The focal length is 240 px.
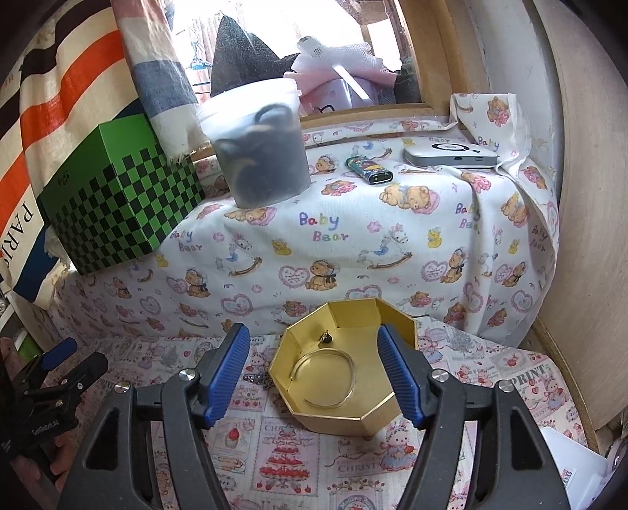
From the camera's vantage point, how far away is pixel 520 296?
0.224 metres

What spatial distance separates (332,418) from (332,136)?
0.276m

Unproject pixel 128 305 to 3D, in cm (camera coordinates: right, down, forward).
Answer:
(-26.5, 5.9, 26.5)

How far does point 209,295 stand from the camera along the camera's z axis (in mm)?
243

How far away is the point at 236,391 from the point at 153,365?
0.144 m

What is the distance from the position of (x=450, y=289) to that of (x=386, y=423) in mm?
150

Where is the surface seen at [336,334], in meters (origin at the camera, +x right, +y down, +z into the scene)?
(0.023, 0.075, 0.248)

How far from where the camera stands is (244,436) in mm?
168

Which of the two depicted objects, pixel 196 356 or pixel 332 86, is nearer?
pixel 196 356

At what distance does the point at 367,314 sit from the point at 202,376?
0.189 metres

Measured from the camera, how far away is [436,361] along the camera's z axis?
7.77 inches

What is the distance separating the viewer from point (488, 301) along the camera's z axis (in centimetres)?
23.3

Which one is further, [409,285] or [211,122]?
[409,285]

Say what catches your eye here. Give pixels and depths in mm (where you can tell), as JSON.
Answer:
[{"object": "small charm", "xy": [326, 337], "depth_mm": 240}, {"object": "gold bangle", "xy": [326, 379]}, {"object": "gold octagonal box", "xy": [355, 422], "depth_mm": 131}]

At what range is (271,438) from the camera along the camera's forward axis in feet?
0.543

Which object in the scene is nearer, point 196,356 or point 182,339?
point 196,356

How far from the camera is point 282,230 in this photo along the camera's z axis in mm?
192

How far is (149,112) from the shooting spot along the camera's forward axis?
0.159m
